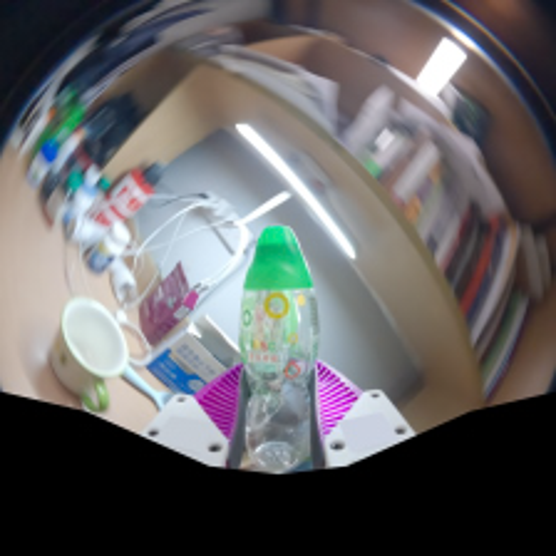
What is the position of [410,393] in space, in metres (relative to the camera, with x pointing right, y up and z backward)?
(0.418, -0.367, -0.512)

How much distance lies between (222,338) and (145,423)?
20.2 centimetres

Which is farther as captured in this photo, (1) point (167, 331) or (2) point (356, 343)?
(2) point (356, 343)

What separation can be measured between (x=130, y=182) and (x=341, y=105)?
64.8 centimetres

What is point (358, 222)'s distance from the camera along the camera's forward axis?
1.027 ft

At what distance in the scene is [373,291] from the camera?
0.456 meters

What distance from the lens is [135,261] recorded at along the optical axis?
0.454 meters

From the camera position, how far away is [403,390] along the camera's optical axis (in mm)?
567

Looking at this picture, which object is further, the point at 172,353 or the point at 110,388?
the point at 172,353

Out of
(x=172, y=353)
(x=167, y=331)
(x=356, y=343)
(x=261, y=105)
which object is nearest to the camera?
(x=261, y=105)

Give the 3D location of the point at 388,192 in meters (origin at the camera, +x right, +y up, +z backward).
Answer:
(0.156, 0.120, -0.263)

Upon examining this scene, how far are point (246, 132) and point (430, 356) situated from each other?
577 mm

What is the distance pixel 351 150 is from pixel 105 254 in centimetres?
46.5

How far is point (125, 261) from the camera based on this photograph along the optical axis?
0.436 metres

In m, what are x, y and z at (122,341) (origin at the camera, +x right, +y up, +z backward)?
(-0.188, -0.078, -0.203)

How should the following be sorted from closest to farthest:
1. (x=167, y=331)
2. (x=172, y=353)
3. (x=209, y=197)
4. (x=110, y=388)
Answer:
1. (x=110, y=388)
2. (x=172, y=353)
3. (x=167, y=331)
4. (x=209, y=197)

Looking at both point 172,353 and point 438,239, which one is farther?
point 172,353

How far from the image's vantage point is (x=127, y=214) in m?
0.428

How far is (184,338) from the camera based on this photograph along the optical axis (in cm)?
31.9

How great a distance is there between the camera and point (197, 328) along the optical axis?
34.5 centimetres

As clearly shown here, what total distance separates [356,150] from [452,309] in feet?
0.913

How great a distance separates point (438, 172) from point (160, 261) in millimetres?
728

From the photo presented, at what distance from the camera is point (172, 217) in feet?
1.964
